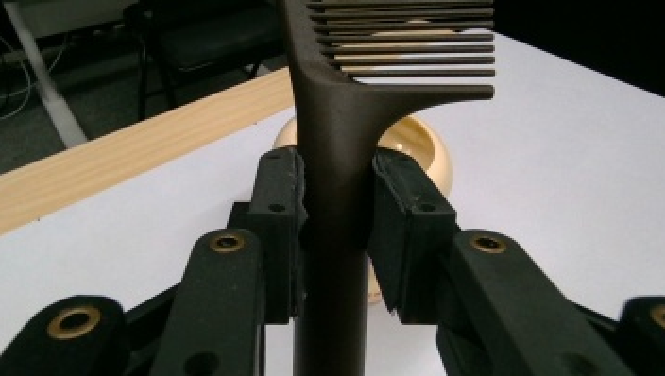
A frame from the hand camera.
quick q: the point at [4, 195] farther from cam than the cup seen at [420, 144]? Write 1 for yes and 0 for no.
1
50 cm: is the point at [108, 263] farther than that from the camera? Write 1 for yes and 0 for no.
0
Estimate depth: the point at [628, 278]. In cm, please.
It's 30.3 cm away.
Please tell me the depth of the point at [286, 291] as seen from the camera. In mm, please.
Approximately 79 mm.
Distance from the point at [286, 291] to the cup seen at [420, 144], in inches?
approx 7.5 in
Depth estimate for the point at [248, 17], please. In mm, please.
I'd say 1100 mm.
